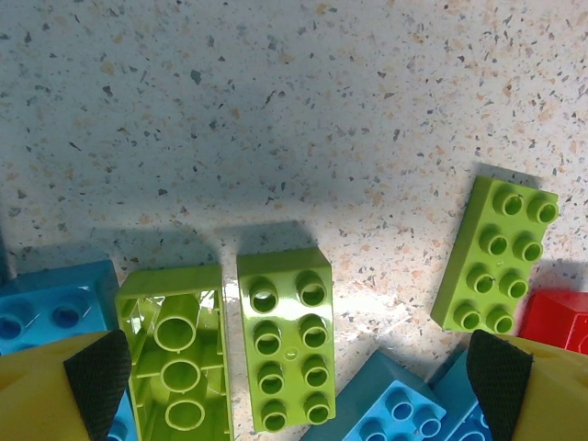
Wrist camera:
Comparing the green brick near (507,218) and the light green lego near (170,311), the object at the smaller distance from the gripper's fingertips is the light green lego.
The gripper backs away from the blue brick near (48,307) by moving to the right.
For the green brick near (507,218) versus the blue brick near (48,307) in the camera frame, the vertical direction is up.
